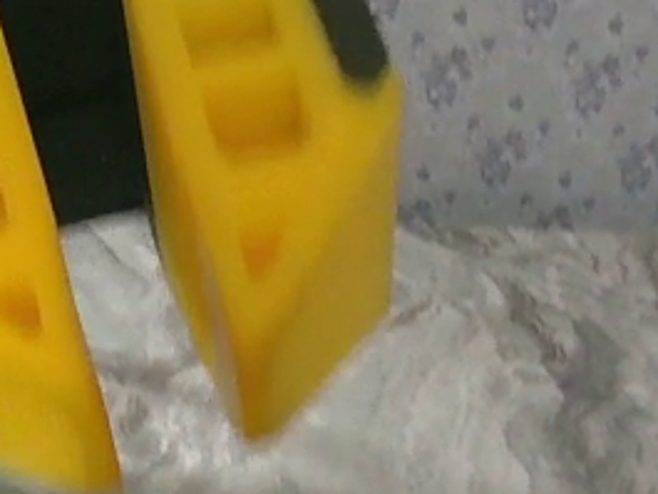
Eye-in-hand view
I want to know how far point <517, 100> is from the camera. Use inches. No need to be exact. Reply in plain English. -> Approximately 30 inches.
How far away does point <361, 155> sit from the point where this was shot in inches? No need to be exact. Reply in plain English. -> Estimated at 4 inches.
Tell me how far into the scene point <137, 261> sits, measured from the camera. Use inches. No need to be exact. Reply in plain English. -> I'd estimate 26 inches.
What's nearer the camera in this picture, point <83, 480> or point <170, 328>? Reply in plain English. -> Going with point <83, 480>.
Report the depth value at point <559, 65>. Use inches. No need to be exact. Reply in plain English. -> I'd say 30 inches.
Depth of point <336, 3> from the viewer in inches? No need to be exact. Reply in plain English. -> Approximately 4 inches.
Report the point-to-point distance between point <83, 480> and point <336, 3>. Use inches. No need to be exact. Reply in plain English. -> About 2 inches.
